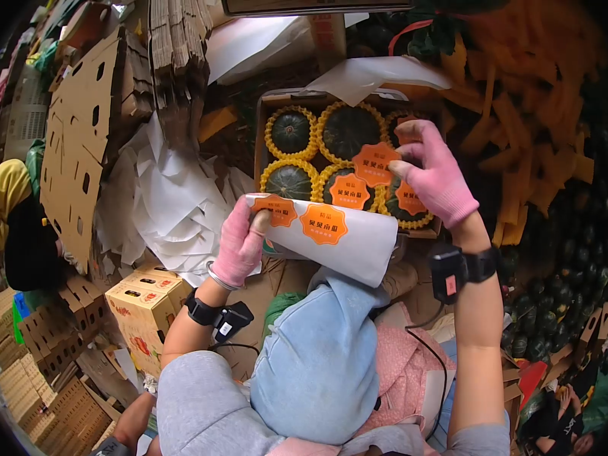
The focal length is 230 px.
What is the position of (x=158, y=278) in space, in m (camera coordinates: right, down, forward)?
(-0.405, 0.139, 0.548)

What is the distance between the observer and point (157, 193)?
53.8 cm

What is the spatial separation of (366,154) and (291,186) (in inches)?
5.33

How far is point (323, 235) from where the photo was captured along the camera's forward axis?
30.1 cm

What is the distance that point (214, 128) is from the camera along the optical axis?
0.501m

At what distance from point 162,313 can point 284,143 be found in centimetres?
45.5

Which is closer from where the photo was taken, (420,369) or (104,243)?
(420,369)

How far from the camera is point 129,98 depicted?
0.379m

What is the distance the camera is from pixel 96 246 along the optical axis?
671 mm

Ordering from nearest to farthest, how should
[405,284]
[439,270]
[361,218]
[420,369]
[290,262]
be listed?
[439,270] → [361,218] → [420,369] → [405,284] → [290,262]

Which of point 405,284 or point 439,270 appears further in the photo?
point 405,284

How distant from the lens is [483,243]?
209 mm

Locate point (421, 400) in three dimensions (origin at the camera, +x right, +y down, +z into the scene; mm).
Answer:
(236, 348, 328)

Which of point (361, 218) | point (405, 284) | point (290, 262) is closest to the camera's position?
point (361, 218)

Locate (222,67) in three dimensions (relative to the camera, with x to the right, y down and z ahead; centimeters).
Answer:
(-13.0, -25.5, 29.0)

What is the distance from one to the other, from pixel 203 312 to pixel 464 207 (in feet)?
1.182

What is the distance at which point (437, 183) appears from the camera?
0.213 metres

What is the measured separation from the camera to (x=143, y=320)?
1.392 ft

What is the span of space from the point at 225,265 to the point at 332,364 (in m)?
0.188

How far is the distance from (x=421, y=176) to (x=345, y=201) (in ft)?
0.478

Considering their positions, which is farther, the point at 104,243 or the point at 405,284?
the point at 104,243

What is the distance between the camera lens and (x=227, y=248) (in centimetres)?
29.1

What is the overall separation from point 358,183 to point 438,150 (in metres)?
0.150
